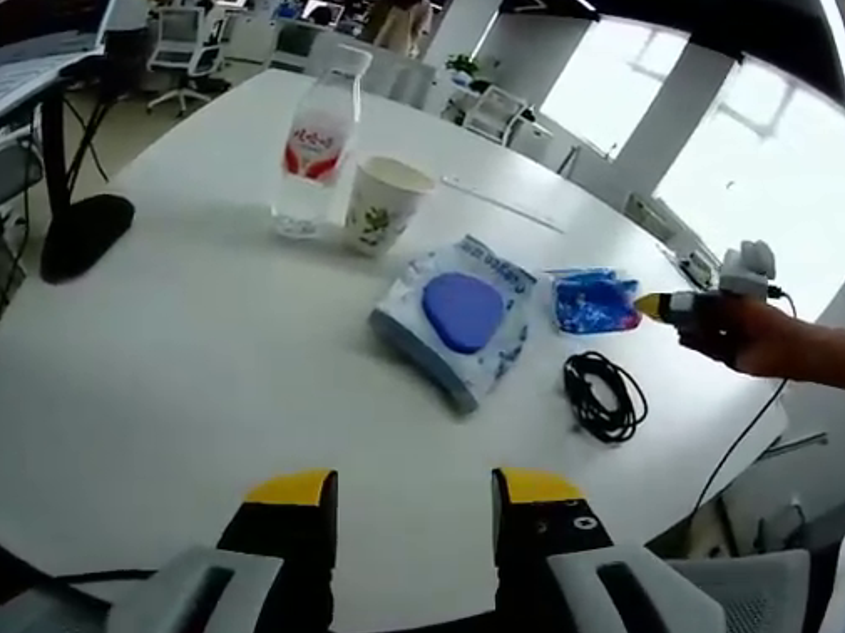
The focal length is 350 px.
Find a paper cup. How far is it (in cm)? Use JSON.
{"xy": [385, 203], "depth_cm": 28.7}
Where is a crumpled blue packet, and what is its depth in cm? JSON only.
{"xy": [594, 302], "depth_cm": 39.2}
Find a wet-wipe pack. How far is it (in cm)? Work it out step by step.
Pixel: (455, 320)
Edges: (408, 265), (515, 359)
Size in the image = sqrt((515 - 408)^2 + (359 - 265)^2) = 142 px
Physical size: about 12.7 cm
Distance = focal length * physical size / size in the image = 350 * 12.7 / 142 = 31.3 cm
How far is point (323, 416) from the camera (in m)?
0.203
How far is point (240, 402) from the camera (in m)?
0.184
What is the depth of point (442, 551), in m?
0.170
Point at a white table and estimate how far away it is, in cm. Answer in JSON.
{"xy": [154, 387], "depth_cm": 16.2}
